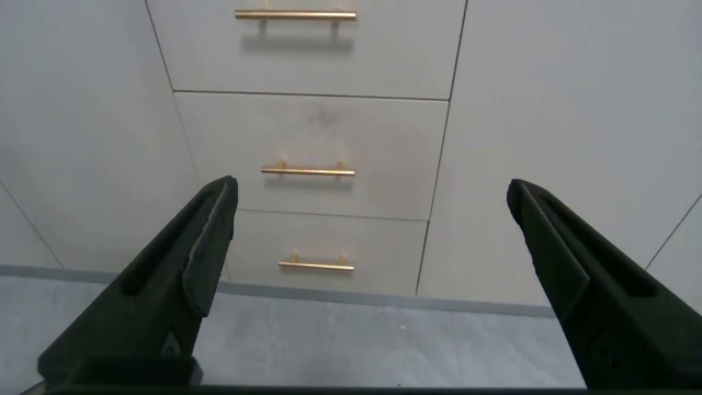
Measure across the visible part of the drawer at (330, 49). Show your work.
Real size ≈ 39.0 cm
Endpoints: (161, 49), (456, 49)
Size in the image = 456 − 161 = 295 px
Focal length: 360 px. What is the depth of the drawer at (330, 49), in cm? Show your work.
Depth = focal length × real size / size in the image = 360 × 39.0 / 295 = 47.6 cm
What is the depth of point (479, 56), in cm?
45.3
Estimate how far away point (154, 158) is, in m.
0.615
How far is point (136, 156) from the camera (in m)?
0.616
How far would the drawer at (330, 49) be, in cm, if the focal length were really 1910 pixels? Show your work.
Depth = focal length × real size / size in the image = 1910 × 39.0 / 295 = 252.5 cm
